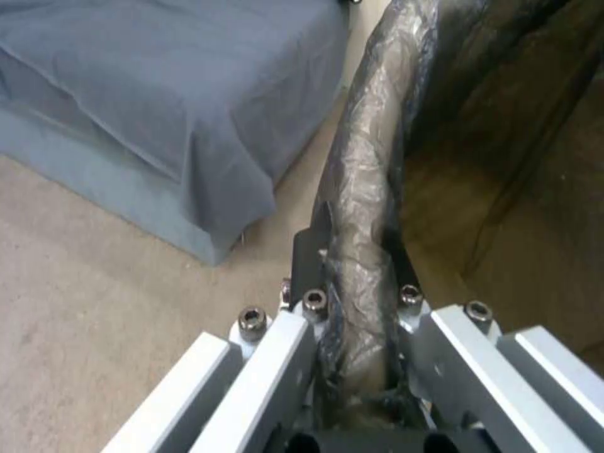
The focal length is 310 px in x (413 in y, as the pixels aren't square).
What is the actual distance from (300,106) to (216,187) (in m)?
0.272

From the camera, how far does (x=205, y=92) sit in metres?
0.453

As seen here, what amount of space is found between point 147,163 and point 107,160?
12.5 centimetres

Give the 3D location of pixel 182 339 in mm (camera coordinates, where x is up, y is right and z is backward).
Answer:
(-144, -213, -545)

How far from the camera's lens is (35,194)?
756 millimetres

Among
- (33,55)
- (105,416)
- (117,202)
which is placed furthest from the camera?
(117,202)

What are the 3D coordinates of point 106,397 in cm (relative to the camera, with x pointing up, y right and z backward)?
(-19.6, -30.9, -48.2)

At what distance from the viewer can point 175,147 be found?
0.469m

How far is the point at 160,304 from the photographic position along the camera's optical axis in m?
0.584

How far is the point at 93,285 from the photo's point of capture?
60.5 centimetres

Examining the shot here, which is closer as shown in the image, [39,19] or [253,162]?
[253,162]

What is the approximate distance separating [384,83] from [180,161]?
1.367 feet

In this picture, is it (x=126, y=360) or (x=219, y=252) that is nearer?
(x=126, y=360)

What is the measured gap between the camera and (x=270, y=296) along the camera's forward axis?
1.980 feet

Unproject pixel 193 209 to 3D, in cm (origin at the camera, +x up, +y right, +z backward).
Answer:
(2.6, -17.3, -49.0)

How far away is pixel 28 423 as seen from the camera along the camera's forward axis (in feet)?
1.496

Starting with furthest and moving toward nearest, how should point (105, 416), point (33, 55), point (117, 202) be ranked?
point (117, 202) → point (33, 55) → point (105, 416)

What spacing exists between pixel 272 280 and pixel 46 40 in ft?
1.679

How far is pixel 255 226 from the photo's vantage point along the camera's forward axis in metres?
0.716

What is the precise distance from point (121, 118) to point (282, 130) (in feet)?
0.926

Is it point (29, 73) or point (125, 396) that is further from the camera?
point (29, 73)

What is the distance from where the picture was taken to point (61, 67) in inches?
20.15

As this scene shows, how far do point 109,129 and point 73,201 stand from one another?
0.348m
